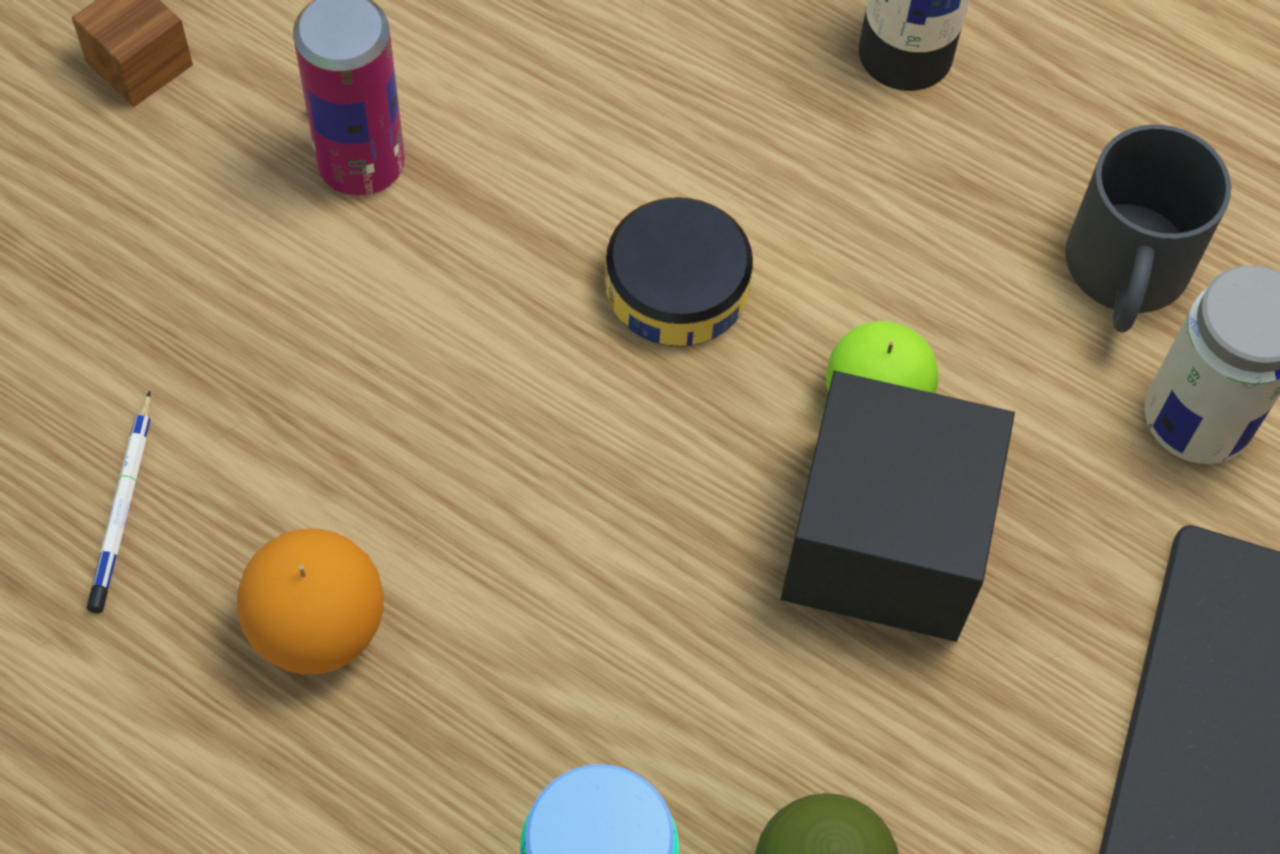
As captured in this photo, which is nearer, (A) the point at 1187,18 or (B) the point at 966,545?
(B) the point at 966,545

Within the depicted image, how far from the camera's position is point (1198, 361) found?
3.738ft

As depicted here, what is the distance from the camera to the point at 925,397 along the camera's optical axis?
113.9 cm

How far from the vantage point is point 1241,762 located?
113.0 centimetres

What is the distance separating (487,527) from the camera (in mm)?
1191

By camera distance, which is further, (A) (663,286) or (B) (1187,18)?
(B) (1187,18)

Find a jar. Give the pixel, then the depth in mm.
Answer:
(1220, 369), 1130 mm

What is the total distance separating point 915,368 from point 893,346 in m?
0.017

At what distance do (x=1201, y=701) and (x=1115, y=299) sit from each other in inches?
9.80

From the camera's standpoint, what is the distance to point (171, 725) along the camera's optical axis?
1134 millimetres

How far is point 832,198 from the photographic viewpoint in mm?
1295

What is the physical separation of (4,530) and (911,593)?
0.496m

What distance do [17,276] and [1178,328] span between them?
681mm

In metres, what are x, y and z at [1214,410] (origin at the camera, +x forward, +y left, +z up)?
(1.161, -0.311, 0.009)

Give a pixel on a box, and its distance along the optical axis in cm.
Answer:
(899, 506), 111.0 cm

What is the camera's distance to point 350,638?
110.6cm

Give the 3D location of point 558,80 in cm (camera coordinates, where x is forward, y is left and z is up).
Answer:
(132.8, 5.0, 21.5)

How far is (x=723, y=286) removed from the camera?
48.21 inches

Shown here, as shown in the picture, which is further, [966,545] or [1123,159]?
[1123,159]
